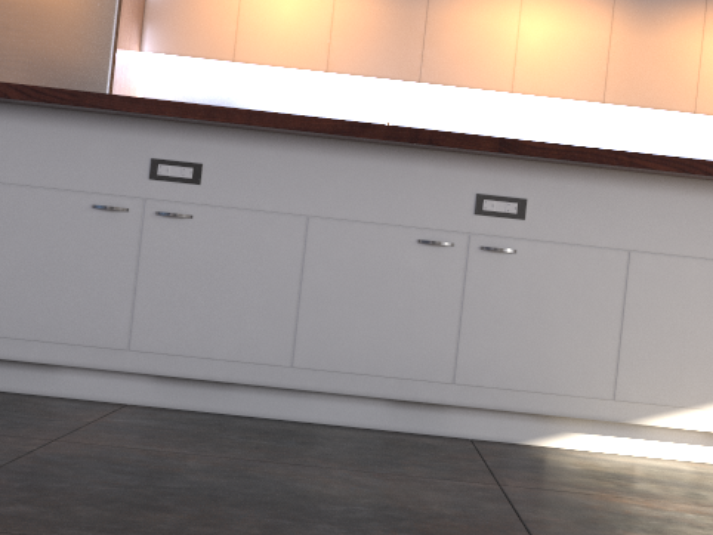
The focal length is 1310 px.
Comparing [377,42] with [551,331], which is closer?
[551,331]

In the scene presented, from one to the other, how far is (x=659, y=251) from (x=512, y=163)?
1.81 ft

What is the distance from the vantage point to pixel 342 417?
13.9 feet

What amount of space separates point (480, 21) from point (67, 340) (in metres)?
3.44

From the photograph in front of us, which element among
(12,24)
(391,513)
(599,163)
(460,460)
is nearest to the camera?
(391,513)

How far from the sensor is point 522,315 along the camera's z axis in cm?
416

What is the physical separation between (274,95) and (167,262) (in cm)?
305

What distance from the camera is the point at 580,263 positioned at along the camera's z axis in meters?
4.16

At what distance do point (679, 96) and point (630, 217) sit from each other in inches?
113

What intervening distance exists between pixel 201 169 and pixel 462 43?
9.79 ft

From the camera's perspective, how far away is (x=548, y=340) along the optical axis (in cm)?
416

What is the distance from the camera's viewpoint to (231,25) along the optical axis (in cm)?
685

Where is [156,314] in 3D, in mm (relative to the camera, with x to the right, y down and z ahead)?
(-631, 148, 4177)

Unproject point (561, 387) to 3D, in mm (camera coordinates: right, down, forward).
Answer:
(656, 385, 4154)

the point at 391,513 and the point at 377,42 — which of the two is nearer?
the point at 391,513

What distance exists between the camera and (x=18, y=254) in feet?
13.7

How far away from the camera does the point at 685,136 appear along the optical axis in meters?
7.05

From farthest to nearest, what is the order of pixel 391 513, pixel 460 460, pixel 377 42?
pixel 377 42 → pixel 460 460 → pixel 391 513

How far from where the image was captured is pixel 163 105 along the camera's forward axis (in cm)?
406

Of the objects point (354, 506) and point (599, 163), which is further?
point (599, 163)

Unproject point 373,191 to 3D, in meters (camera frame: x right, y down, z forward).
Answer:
(0.06, -0.24, 4.17)

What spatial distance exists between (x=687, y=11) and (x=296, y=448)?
166 inches

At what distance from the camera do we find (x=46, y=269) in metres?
4.18
